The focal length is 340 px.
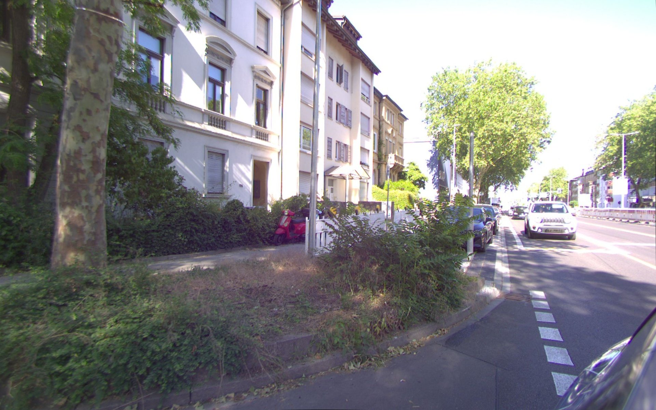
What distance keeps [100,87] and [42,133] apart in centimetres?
798

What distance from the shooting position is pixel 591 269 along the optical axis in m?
7.90

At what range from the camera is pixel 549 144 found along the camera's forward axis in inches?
1688

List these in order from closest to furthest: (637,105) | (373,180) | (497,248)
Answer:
(497,248)
(373,180)
(637,105)

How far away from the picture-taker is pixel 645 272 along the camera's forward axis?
24.5 feet

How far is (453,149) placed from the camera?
5166 cm

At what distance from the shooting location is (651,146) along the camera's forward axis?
44545 mm

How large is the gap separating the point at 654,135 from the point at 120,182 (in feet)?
190

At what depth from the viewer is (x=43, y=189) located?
8313mm

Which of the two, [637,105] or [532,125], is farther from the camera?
[637,105]

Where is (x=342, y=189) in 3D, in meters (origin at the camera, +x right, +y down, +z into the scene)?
(1.50, -0.90, 26.64)

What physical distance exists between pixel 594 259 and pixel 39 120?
1550cm

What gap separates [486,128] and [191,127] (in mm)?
39404

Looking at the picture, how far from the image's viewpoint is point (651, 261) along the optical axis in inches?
346

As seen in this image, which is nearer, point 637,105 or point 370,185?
point 370,185

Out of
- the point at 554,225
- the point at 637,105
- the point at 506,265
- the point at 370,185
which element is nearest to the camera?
the point at 506,265

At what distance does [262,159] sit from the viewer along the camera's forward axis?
18.0 metres

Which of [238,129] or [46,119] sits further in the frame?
[238,129]

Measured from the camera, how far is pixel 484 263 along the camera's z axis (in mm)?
8609

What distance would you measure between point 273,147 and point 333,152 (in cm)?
739

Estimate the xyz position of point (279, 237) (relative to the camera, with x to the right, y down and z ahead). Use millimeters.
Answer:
(-1428, 1156, 11013)

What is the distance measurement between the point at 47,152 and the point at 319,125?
22.1 ft

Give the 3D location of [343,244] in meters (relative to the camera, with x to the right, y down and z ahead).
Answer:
(0.32, 0.66, 5.45)
